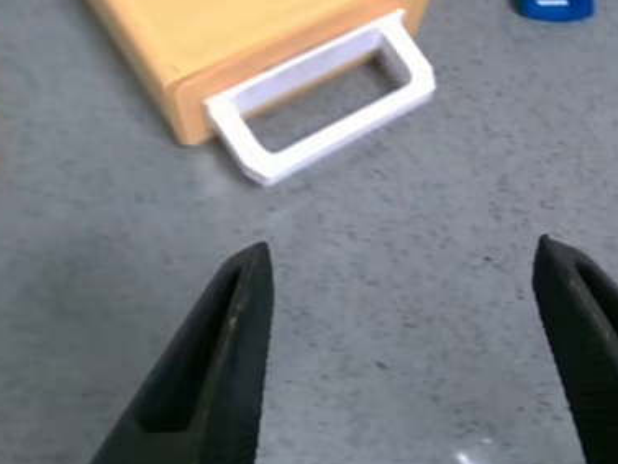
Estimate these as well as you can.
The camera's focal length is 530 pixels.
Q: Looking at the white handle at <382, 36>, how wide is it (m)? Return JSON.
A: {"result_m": 0.062}
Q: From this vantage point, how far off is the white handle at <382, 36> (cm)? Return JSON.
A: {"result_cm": 36.3}
